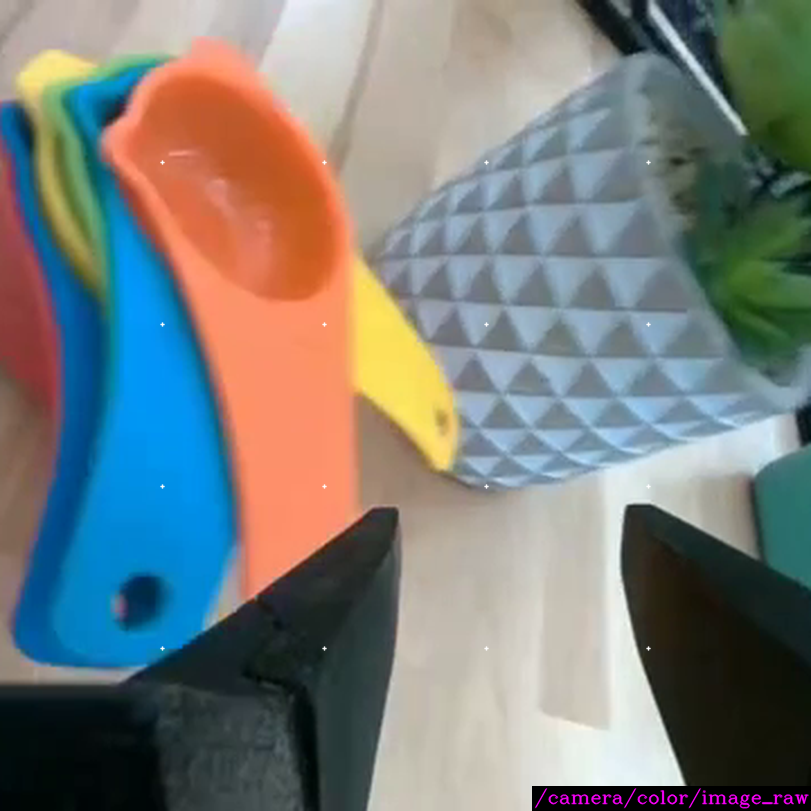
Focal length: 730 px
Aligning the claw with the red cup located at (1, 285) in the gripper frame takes 109 millimetres left and 24 millimetres up.
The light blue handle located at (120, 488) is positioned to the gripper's left.
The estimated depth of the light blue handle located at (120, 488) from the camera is 126 millimetres.
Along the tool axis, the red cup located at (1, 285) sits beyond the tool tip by 67 millimetres.
